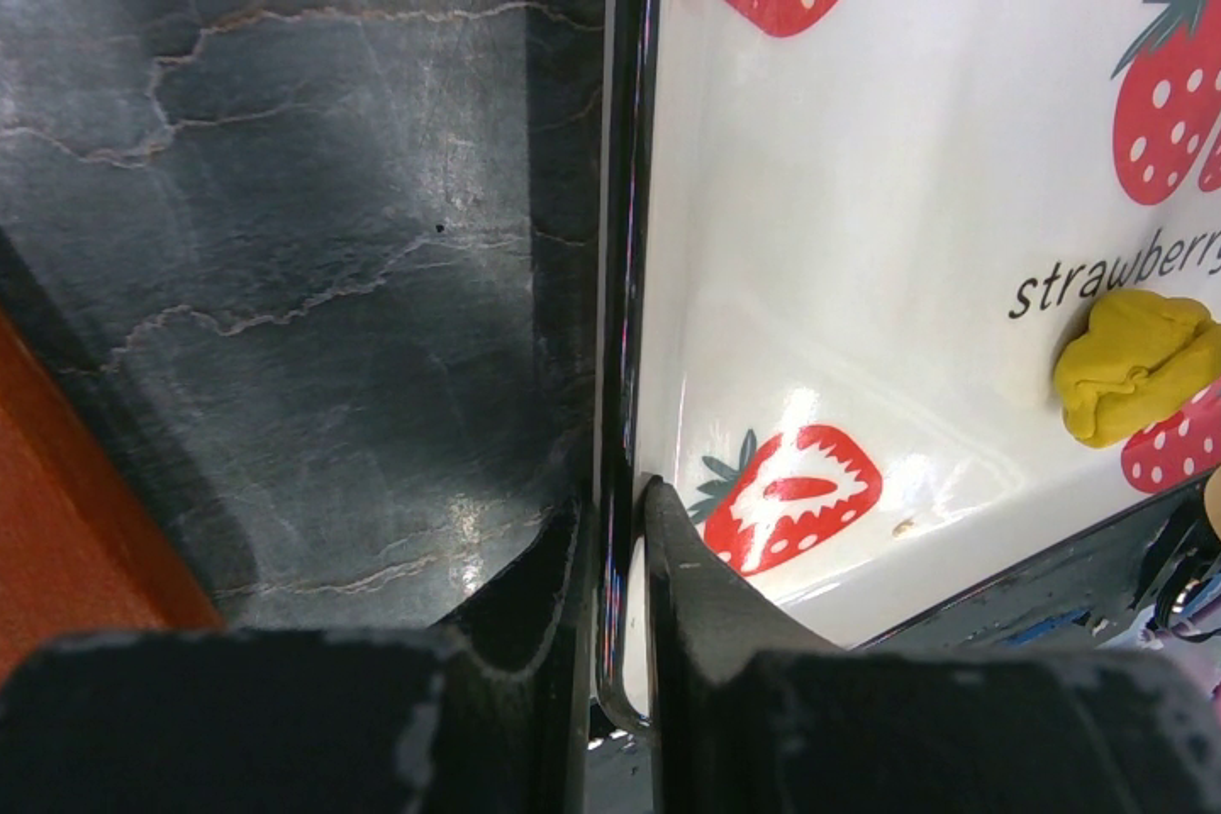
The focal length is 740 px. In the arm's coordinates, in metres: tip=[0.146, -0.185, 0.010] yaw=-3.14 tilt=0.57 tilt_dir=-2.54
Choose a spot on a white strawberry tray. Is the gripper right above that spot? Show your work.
White strawberry tray: pixel (926, 178)
Spot straight below the gripper: (620, 500)
Offset right in the image ≈ 0.070 m
Offset up in the image ≈ 0.056 m
Image right, in the arm's axes = (cos(yaw), sin(yaw)) = (cos(-3.14), sin(-3.14)) = (-1.000, -0.002)
Image up, in the arm's axes = (-sin(yaw), cos(yaw)) = (0.002, -1.000)
Move = offset right * image right + offset up * image up = 0.070 * (-1.000, -0.002) + 0.056 * (0.002, -1.000) = (-0.070, -0.056) m
New position = tip + move = (0.146, -0.185) + (-0.070, -0.056) = (0.076, -0.241) m
Length of the move = sqrt((-0.070)^2 + (-0.056)^2) = 0.090 m
Lined up (within 0.02 m)? 0.090 >= 0.02, so no
